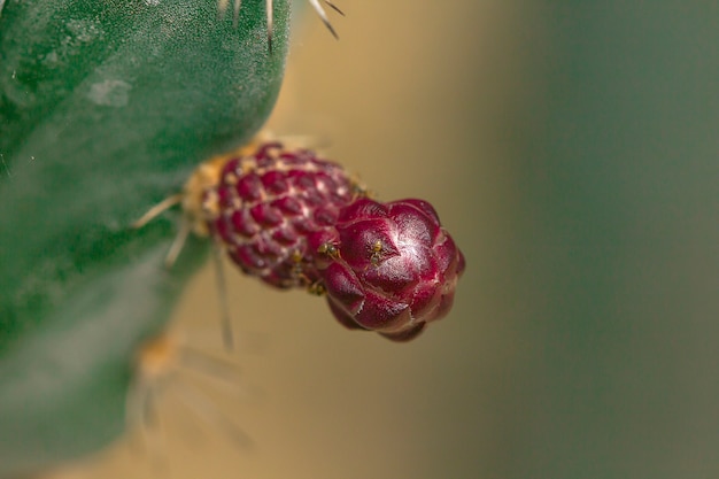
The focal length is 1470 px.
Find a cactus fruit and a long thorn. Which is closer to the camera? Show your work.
Cactus fruit: at (329, 237), depth ≈ 16.0 cm
Long thorn: at (223, 300), depth ≈ 18.8 cm
Compare the depths: 16.0 < 18.8
Closer: cactus fruit
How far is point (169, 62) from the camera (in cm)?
16.2
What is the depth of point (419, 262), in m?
0.152
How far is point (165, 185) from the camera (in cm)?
17.5
